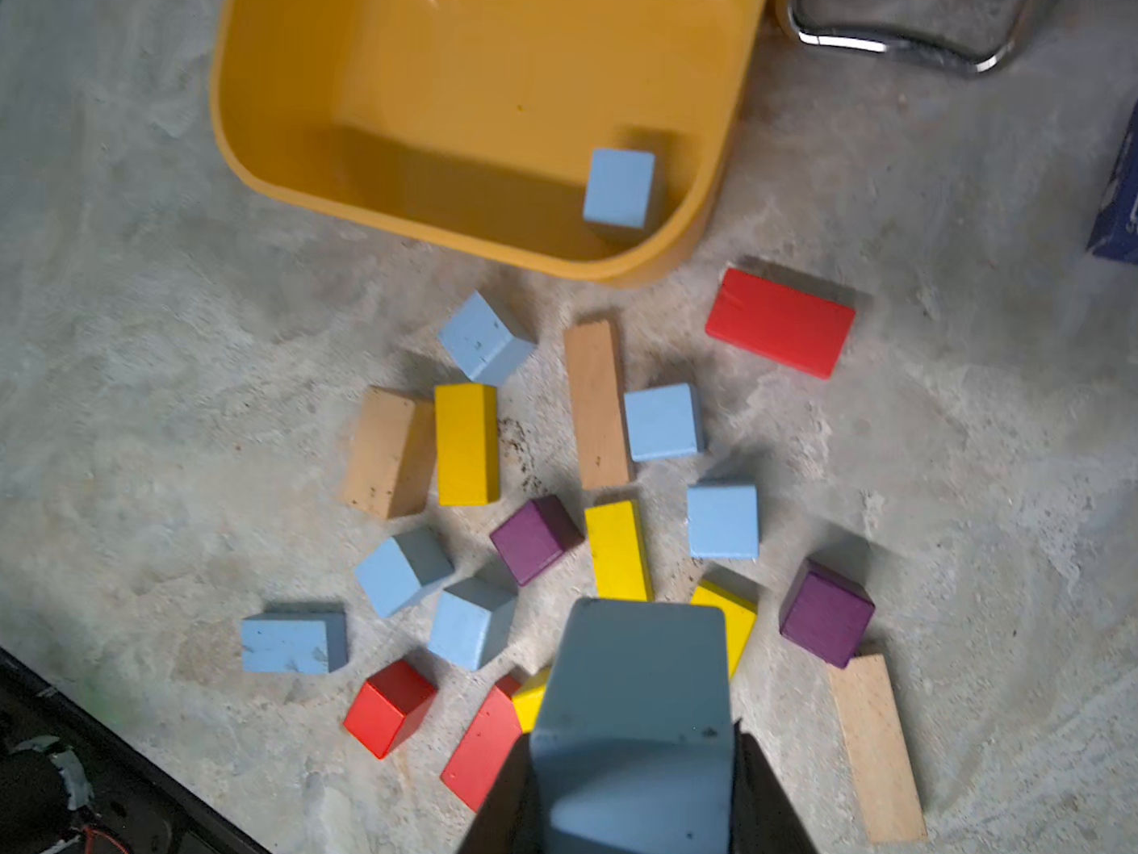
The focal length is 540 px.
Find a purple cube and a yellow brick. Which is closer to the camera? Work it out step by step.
Purple cube: pixel (826, 615), depth ≈ 22.6 cm
Yellow brick: pixel (465, 403), depth ≈ 28.2 cm
Comparison: 22.6 < 28.2
Answer: purple cube
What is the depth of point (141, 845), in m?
0.345
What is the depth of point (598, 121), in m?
0.273
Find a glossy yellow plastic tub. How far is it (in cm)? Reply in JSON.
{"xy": [416, 104], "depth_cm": 29.8}
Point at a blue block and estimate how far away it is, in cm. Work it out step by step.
Pixel: (487, 343)
Edge pixels: (459, 367), (510, 315)
Size in pixels = sqrt((510 - 459)^2 + (367 - 315)^2) = 73 px
Real size ≈ 3.4 cm
Distance from the camera = focal length * real size / size in pixels = 540 * 3.4 / 73 = 25.2 cm
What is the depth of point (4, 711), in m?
0.376
